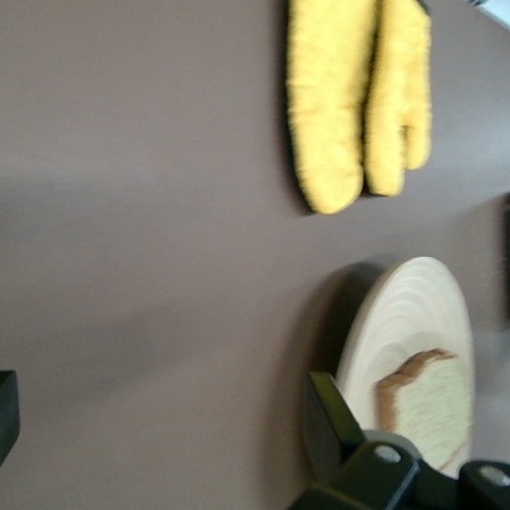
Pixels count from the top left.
Operator: If I wanted my jaws lined up with the plate at 386,337, how far would I slide sideways? (Use 'N/A' if it's out of view.)
Robot: Right: 17.7 centimetres.
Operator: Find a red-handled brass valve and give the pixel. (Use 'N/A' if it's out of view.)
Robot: N/A
Operator: Find any yellow mitts. Give the pixel, then the depth in centimeters. (Use 'N/A' if it's out of view.)
Robot: 352,62, 40.8 centimetres
